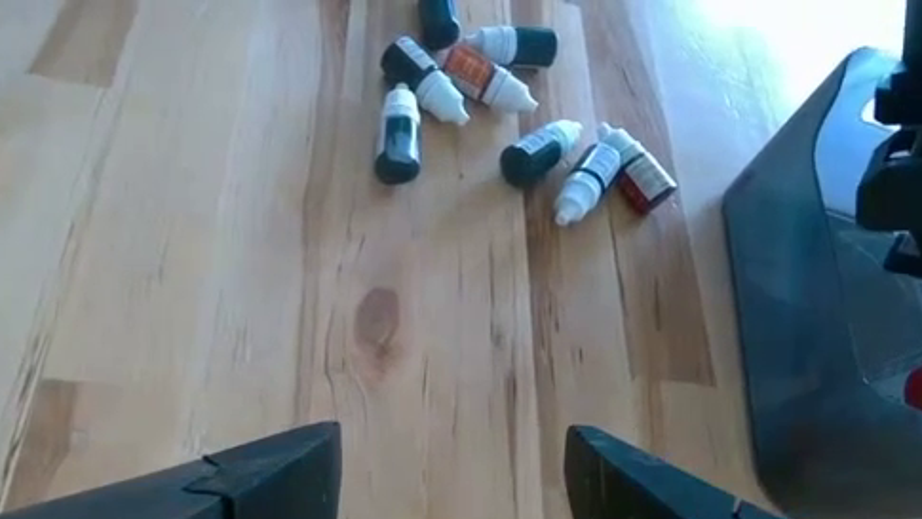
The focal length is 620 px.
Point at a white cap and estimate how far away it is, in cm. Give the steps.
Location: (440, 97)
Edges: (423, 80), (466, 123)
Size in pixels = √((466 - 423)² + (123 - 80)²) = 61 px
Actual size ≈ 2.7 cm
Distance = focal length · actual size / size in pixels = 620 · 2.7 / 61 = 27.4 cm
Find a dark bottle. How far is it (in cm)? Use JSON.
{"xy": [398, 160], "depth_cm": 25.3}
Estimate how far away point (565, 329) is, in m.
0.26
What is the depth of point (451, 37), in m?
0.30
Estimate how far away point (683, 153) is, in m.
0.33
